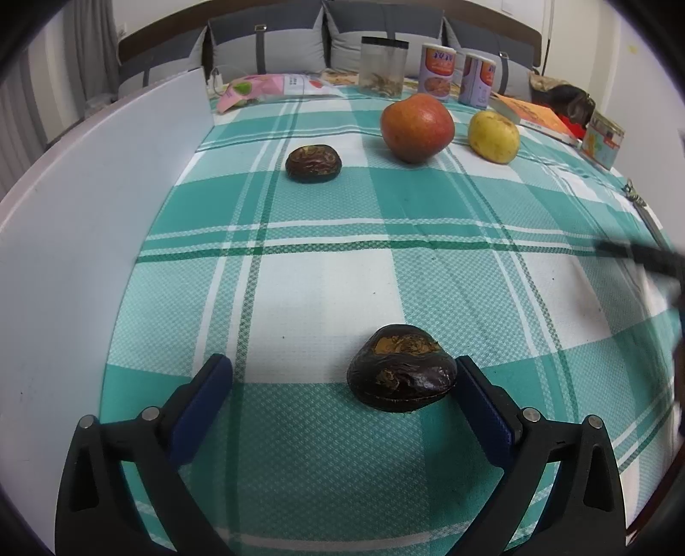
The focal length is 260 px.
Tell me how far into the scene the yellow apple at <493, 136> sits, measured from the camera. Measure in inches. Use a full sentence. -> The depth of the yellow apple at <493, 136> is 8.3 in.
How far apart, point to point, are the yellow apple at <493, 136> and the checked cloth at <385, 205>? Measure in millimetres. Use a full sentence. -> In the real scene, the yellow apple at <493, 136> and the checked cloth at <385, 205> are separated by 168 mm, point to point.
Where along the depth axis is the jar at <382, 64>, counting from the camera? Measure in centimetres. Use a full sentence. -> Relative to the camera, the jar at <382, 64> sits at a depth of 33.6 cm.
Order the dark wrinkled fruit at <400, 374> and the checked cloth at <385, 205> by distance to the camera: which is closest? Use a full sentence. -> Looking at the dark wrinkled fruit at <400, 374> and the checked cloth at <385, 205>, what sits nearer the lens is the dark wrinkled fruit.
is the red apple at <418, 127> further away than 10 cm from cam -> yep
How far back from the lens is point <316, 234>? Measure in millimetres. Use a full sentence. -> From where the picture was taken, point <316, 234> is about 161 mm away.
